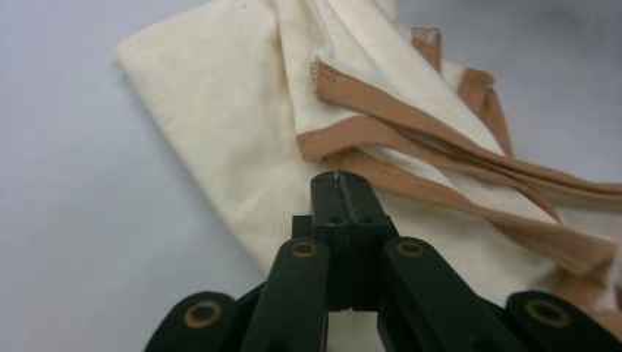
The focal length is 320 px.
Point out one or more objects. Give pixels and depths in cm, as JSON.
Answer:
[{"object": "cream cloth", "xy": [220, 110], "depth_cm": 10.9}]

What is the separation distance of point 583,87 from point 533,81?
0.092ft

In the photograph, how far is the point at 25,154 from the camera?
0.409 feet

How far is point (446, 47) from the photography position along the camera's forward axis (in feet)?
0.544

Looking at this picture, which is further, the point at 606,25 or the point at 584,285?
the point at 606,25

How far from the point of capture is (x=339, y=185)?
0.315 feet

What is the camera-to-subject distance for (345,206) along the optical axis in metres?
0.086

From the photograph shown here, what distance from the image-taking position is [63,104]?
0.437 ft

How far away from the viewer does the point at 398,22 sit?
0.158 meters

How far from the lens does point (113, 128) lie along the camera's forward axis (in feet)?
0.433

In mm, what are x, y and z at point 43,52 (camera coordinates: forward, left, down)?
(141, 119, -55)

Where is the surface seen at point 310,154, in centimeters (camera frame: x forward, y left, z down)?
(10.0, 0.0, -0.7)

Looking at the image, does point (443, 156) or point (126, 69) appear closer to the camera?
point (443, 156)

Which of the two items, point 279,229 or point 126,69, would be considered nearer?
point 279,229

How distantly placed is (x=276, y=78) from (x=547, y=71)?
0.489 ft

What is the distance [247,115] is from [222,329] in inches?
2.89

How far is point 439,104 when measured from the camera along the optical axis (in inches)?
4.25
